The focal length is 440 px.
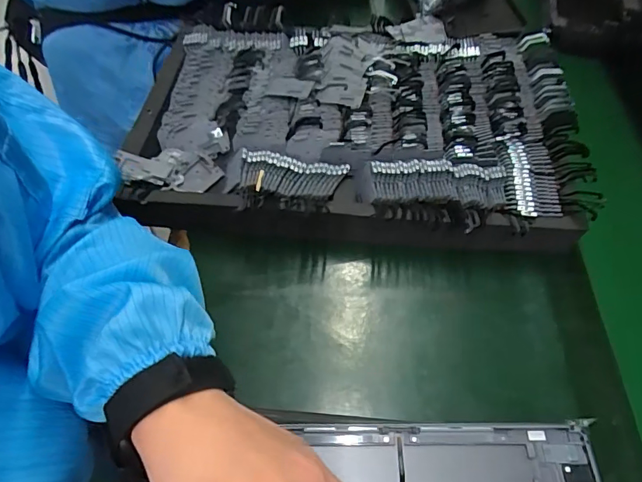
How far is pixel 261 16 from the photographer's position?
1.843 feet

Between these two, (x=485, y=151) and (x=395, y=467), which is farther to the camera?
(x=485, y=151)

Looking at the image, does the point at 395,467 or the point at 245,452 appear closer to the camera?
the point at 245,452

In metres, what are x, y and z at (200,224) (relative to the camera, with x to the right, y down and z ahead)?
(-0.111, -0.015, 0.415)

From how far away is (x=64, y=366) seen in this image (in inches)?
10.06

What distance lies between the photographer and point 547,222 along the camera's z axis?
1.232 feet

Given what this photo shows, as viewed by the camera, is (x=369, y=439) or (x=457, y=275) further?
(x=457, y=275)

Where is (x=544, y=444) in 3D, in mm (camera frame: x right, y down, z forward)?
(153, 139, 283)

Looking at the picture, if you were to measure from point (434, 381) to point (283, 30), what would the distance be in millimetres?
434

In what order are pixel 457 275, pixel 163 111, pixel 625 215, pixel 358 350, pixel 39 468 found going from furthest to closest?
pixel 625 215 > pixel 163 111 > pixel 457 275 > pixel 358 350 > pixel 39 468

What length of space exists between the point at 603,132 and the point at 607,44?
0.767ft

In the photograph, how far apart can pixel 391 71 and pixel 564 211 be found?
23.7cm

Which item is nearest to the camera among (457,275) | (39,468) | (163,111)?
(39,468)

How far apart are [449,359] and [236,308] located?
0.601 ft

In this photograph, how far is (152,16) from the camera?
26.99 inches

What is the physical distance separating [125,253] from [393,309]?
0.214m

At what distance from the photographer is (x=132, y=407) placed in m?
0.227

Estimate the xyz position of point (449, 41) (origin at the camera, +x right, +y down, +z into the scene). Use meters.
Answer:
(0.154, -0.236, 0.519)

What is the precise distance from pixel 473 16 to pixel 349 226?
17.08 inches

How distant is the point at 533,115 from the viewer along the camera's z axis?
1.473 ft

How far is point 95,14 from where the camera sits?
2.262ft

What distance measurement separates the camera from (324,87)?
467 mm

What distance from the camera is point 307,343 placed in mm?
358
